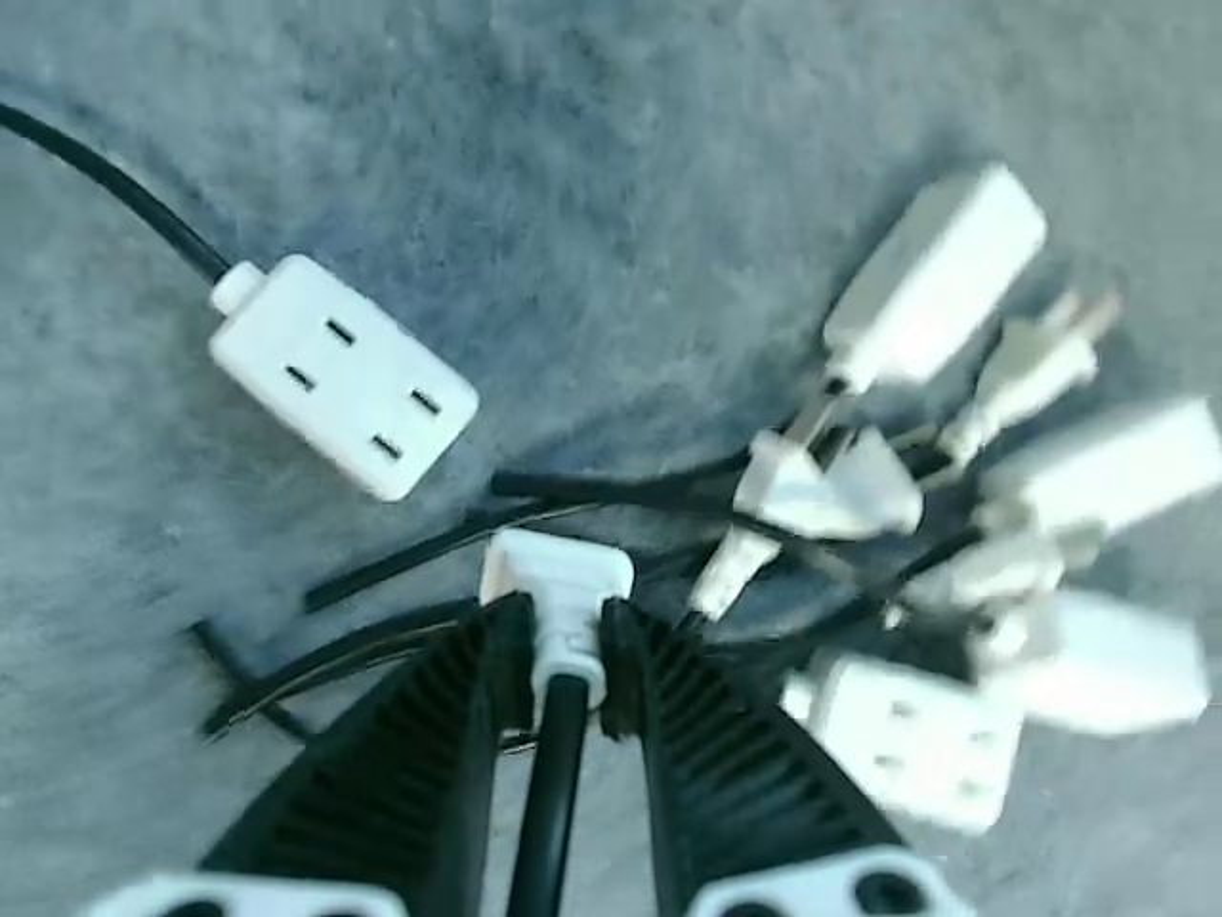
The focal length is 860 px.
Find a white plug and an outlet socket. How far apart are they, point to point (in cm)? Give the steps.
White plug: at (556, 583), depth ≈ 13.7 cm
Outlet socket: at (346, 375), depth ≈ 17.4 cm
Offset across the image ≈ 5.9 cm
Depth offset = 17.4 − 13.7 = 3.7 cm
Straight-line distance = √(offset across the image² + depth offset²) = √(5.9² + 3.7²) = 7.0 cm
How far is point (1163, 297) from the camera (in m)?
0.23
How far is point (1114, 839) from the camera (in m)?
0.24
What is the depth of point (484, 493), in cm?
20.0
